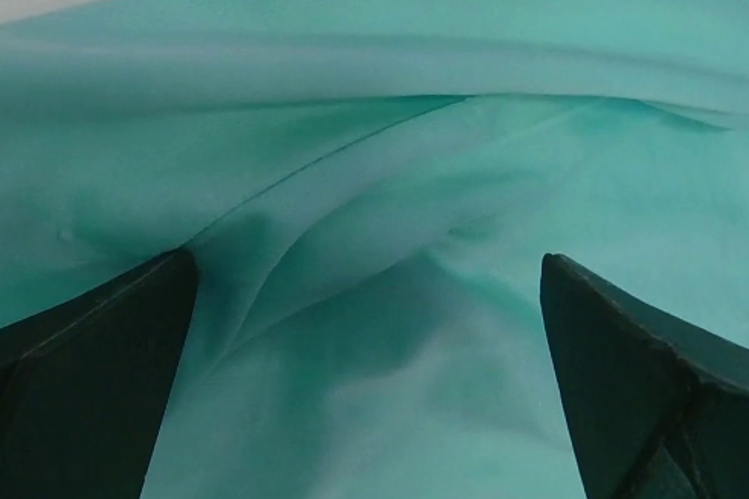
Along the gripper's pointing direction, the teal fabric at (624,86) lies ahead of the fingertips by 8.1 cm.
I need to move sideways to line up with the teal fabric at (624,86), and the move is 8.9 cm right.
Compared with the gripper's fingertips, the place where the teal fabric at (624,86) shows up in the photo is higher.
